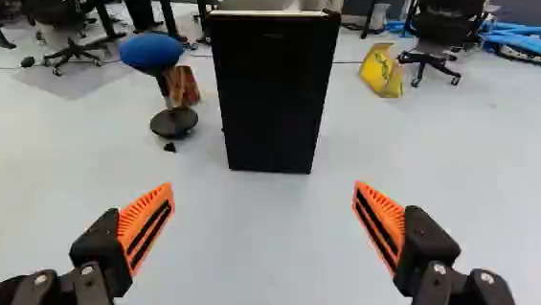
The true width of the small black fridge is 44 centimeters.
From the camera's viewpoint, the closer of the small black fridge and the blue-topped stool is the small black fridge.
